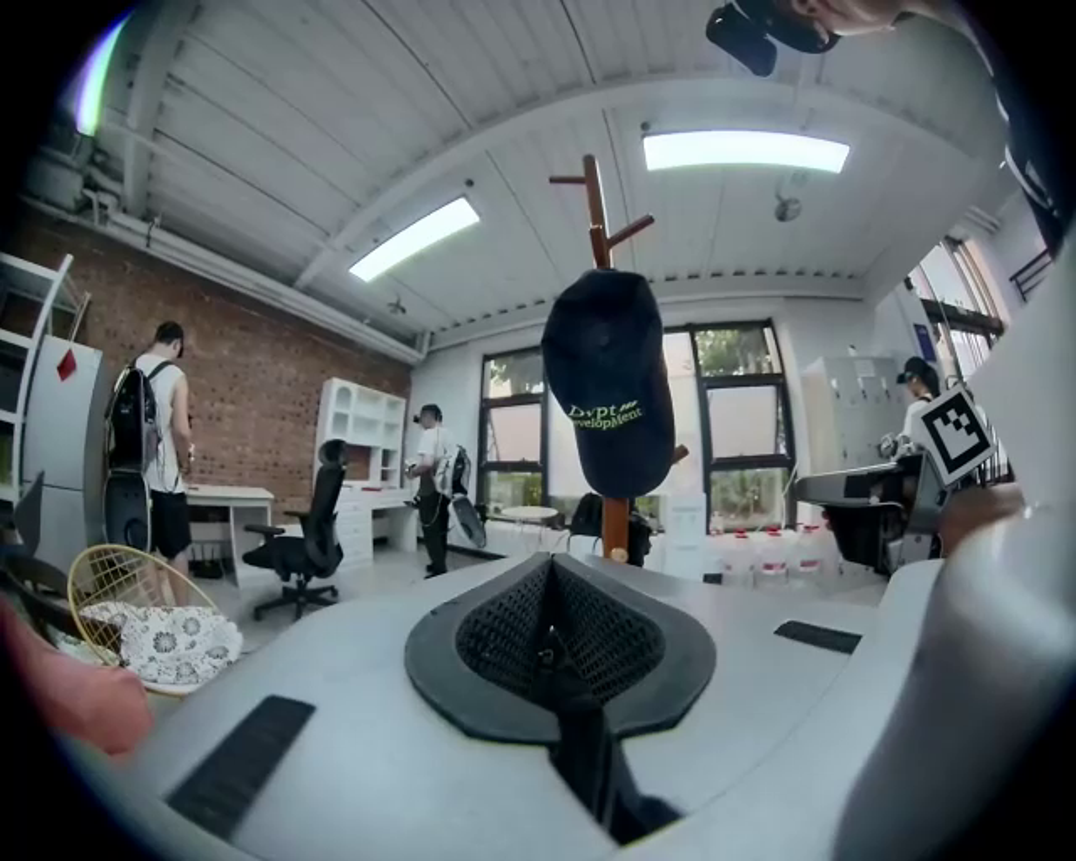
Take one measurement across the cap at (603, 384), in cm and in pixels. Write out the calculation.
Physical size ≈ 12.7 cm
Endpoints: (552, 391), (665, 377)
Apparent size = sqrt((665 - 552)^2 + (391 - 377)^2) = 114 px
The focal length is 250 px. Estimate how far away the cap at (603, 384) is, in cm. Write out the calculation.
Distance = focal length * physical size / apparent size = 250 * 12.7 / 114 = 27.9 cm
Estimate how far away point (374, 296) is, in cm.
234.6
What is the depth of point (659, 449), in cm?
26.3
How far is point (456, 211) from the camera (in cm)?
119.4
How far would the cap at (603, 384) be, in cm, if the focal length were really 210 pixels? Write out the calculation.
Distance = focal length * physical size / apparent size = 210 * 12.7 / 114 = 23.4 cm
